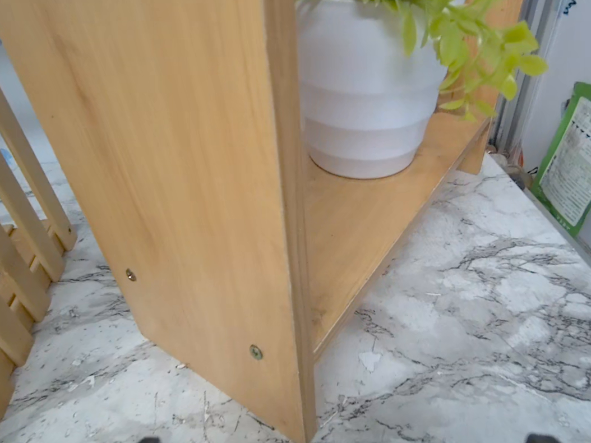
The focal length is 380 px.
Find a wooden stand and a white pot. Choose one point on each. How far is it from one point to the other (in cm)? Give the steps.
Wooden stand: pixel (144, 19), depth ≈ 11.3 cm
White pot: pixel (369, 90), depth ≈ 23.6 cm
Offset across the image ≈ 8.3 cm
Depth offset = 23.6 − 11.3 = 12.3 cm
Total distance = √(offset across the image² + depth offset²) = √(8.3² + 12.3²) = 14.8 cm
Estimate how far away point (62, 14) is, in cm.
13.4
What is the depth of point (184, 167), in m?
0.142
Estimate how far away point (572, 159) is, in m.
0.434
